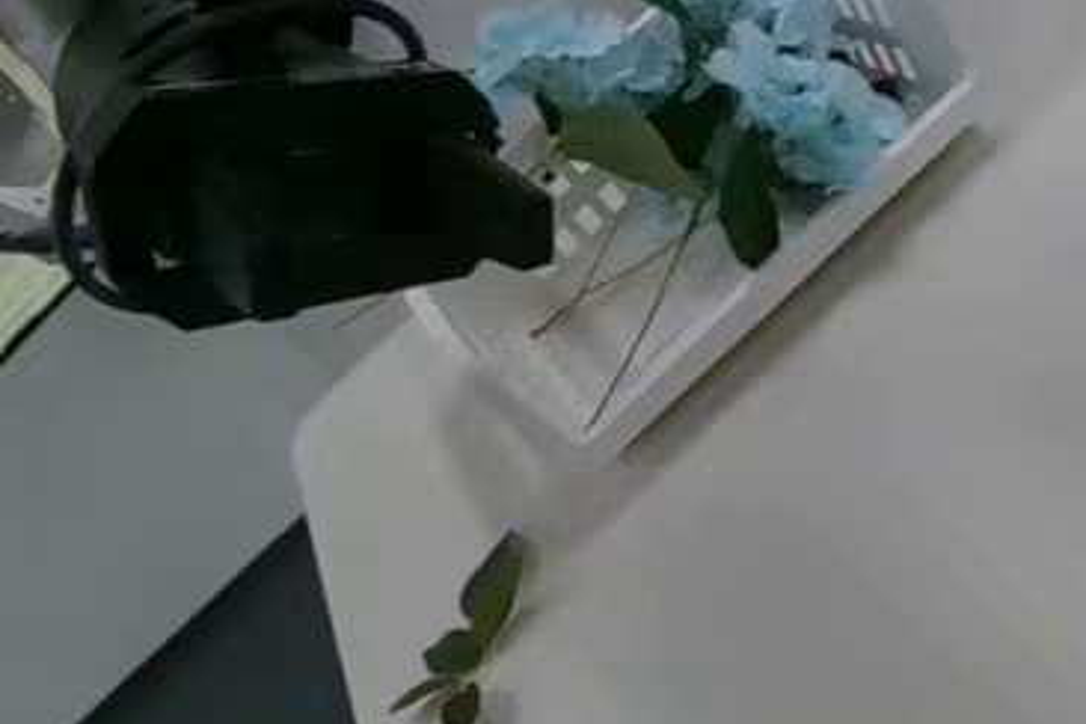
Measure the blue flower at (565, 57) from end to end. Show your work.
Physical size ≈ 13.8 cm
Opposite edges: (477, 51), (684, 67)
Apparent size = √((684 − 477)² + (67 − 51)²) = 208 px
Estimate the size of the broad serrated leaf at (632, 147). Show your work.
Physical size ≈ 7.8 cm
Opposite edges: (566, 126), (681, 164)
Apparent size = √((681 − 566)² + (164 − 126)²) = 121 px
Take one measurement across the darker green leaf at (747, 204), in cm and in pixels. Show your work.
Physical size ≈ 7.5 cm
Opposite edges: (741, 142), (753, 266)
Apparent size = √((753 − 741)² + (266 − 142)²) = 125 px
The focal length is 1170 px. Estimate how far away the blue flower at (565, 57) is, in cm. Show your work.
Depth = focal length × physical size / apparent size = 1170 × 13.8 / 208 = 77.6 cm
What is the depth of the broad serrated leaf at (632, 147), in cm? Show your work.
Depth = focal length × physical size / apparent size = 1170 × 7.8 / 121 = 75.4 cm
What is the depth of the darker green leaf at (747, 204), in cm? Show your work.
Depth = focal length × physical size / apparent size = 1170 × 7.5 / 125 = 70.2 cm
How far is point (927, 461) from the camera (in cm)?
57.4
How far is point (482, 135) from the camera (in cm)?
35.1
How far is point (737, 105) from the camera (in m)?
0.730
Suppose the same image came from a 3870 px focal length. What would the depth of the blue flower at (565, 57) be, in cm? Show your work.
Depth = focal length × physical size / apparent size = 3870 × 13.8 / 208 = 256.8 cm
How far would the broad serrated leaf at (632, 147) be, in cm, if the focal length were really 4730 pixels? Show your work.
Depth = focal length × physical size / apparent size = 4730 × 7.8 / 121 = 304.9 cm
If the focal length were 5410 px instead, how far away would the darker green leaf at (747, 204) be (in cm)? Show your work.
Depth = focal length × physical size / apparent size = 5410 × 7.5 / 125 = 324.6 cm
